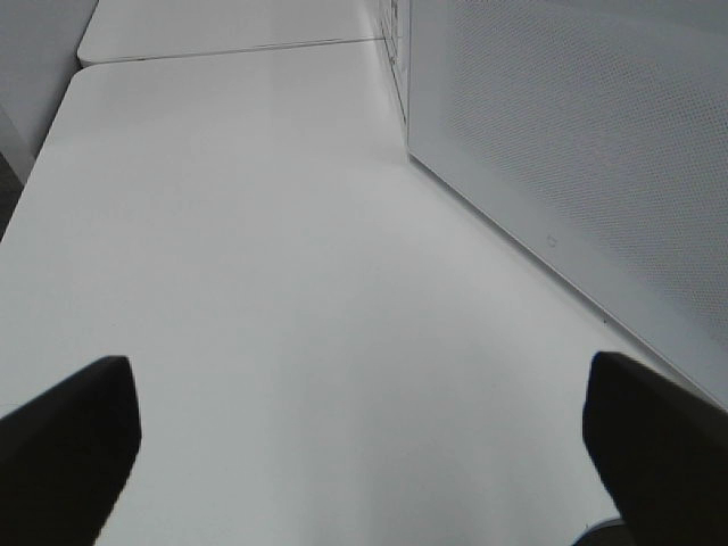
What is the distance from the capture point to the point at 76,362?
0.42 meters

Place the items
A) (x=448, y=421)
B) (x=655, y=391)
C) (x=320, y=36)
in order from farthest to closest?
(x=320, y=36)
(x=448, y=421)
(x=655, y=391)

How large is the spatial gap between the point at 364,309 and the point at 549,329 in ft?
0.46

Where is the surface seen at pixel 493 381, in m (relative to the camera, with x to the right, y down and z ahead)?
(0.093, 0.094, 0.397)

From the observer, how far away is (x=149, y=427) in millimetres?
385

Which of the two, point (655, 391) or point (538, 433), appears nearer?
point (655, 391)

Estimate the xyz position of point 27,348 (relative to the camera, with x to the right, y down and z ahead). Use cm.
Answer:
(-25.6, 7.7, 43.4)

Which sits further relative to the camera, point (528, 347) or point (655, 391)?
point (528, 347)

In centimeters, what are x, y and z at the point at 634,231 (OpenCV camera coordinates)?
(17.9, -1.1, 37.3)

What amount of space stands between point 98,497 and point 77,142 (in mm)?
593

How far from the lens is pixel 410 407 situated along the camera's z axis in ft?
1.27

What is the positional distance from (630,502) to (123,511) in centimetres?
33.4

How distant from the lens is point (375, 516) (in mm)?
339

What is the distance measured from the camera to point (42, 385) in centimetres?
41.2

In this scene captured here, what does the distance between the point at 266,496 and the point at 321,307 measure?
146 millimetres

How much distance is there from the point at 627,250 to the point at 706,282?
0.179ft

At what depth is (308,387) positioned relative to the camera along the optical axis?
40.0 centimetres

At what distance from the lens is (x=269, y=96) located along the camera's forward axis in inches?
25.94

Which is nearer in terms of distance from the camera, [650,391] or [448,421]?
[650,391]

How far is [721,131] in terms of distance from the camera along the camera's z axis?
0.970 ft

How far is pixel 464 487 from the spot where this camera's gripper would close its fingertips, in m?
0.26

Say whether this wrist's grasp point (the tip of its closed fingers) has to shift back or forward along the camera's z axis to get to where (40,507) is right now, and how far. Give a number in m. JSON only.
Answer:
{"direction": "back", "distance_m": 0.034}

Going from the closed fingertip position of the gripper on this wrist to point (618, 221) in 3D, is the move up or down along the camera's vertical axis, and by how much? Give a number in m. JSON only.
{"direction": "up", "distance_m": 0.050}

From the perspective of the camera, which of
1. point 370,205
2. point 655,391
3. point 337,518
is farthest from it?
point 370,205

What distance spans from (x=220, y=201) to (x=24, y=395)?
0.23 m

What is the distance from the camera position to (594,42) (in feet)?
1.10

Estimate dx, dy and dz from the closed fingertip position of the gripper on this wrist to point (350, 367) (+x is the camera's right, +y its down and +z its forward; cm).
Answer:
(-0.8, 5.6, 28.8)
